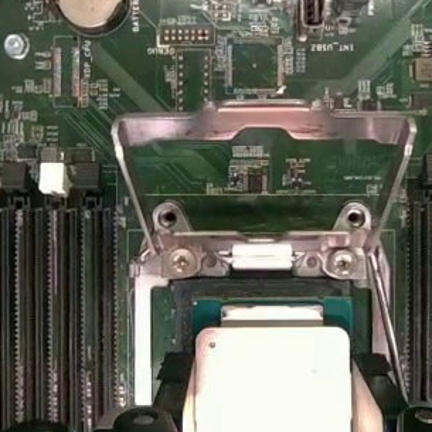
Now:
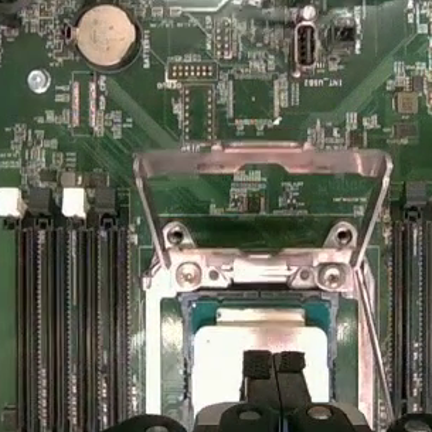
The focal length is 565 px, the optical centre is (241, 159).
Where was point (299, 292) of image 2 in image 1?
[306, 280]
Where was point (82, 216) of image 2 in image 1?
[62, 193]
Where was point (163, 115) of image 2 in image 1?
[155, 84]
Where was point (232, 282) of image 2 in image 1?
[231, 269]
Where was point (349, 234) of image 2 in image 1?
[361, 216]
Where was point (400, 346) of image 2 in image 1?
[418, 341]
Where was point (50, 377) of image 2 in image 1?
[28, 375]
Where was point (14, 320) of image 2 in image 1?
out of view
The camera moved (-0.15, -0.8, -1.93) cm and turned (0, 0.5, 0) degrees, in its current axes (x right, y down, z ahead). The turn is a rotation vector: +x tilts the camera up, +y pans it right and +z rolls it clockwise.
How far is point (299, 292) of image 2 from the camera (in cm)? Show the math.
Match in image 1: (306, 280)
Lens distortion: small
With the camera's turn undone = (306, 280) rotated by (0, -0.5, 0) degrees = (301, 280)
Disparity in y = 280 − 292 = -12 px
Pixels from centre = 280 − 159 = 121 px
Depth = (focal length × move down − pixels from centre × move ahead) ÷ disparity = (565 × (-0.8) − 121 × (-1.93)) ÷ (-12) = (-452 − (-233.53)) ÷ (-12) = -218.47 ÷ (-12) = 18.2 cm
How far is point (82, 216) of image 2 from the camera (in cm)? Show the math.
Match in image 1: (62, 193)
Lens distortion: small
With the camera's turn undone = (62, 193) rotated by (0, -0.5, 0) degrees = (57, 193)
Disparity in x = 57 − 82 = -25 px
Pixels from centre = 57 − 241 = -184 px
Depth = (focal length × move right − pixels from centre × move ahead) ÷ disparity = (565 × (-0.15) − (-184) × (-1.93)) ÷ (-25) = (-84.75 − 355.12) ÷ (-25) = -439.87 ÷ (-25) = 17.6 cm
